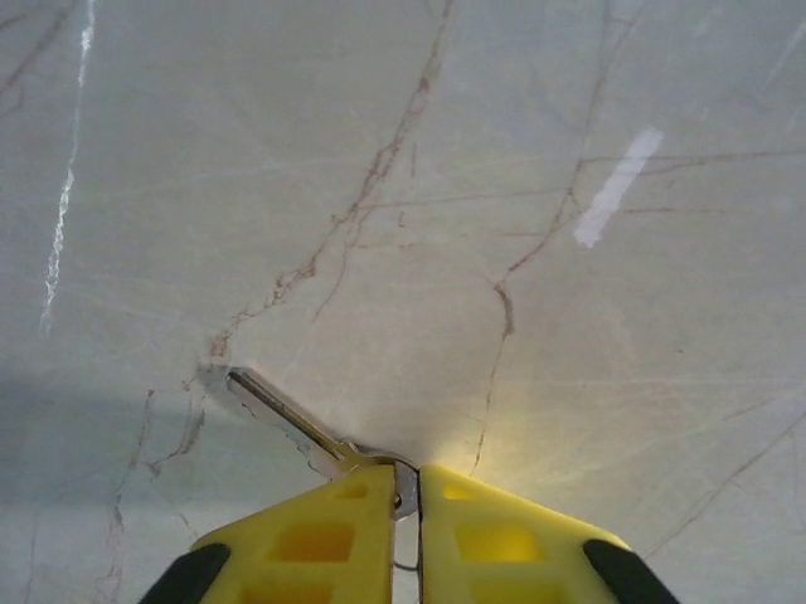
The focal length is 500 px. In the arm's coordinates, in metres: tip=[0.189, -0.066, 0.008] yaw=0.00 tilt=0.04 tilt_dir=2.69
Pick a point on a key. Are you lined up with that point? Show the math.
Key: at (290, 422)
Spot straight below the gripper: (405, 481)
Gap right in the picture ≈ -0.021 m
Gap up in the picture ≈ 0.014 m
Picture right, in the arm's axes = (cos(yaw), sin(yaw)) = (cos(0.00), sin(0.00)) = (1.000, 0.000)
Picture up, in the arm's axes = (-sin(yaw), cos(yaw)) = (0.000, 1.000)
Move = gap right × picture right + gap up × picture up = -0.021 × (1.000, 0.000) + 0.014 × (0.000, 1.000) = (-0.021, 0.014) m
Goal = tip + move = (0.189, -0.066) + (-0.021, 0.014) = (0.168, -0.052) m
Distance to move = √((-0.021)² + 0.014²) = 0.025 m
Lined up (within 0.02 m)? 0.025 ≥ 0.02, so no
